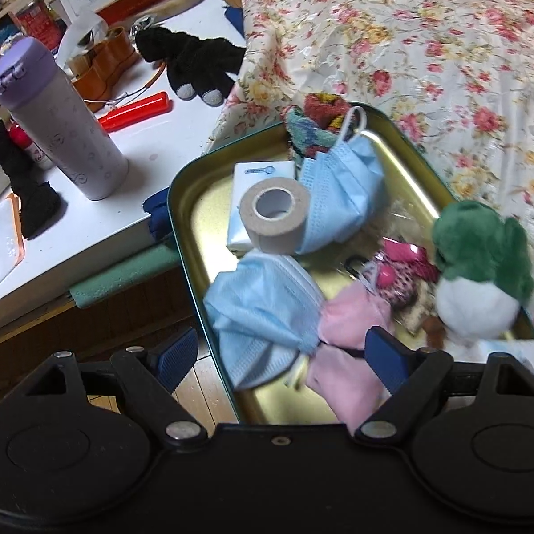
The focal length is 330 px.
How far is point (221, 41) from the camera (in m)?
0.36
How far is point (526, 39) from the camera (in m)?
0.22
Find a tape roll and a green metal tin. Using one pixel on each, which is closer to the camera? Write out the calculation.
Tape roll: at (275, 219), depth ≈ 20.0 cm
Green metal tin: at (191, 188), depth ≈ 27.5 cm
Depths: 20.0 < 27.5
Closer to the camera: tape roll
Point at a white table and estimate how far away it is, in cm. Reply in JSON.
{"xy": [57, 214], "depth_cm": 31.2}
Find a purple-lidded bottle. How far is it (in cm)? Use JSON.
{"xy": [62, 121], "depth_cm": 21.6}
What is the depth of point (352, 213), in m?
0.20
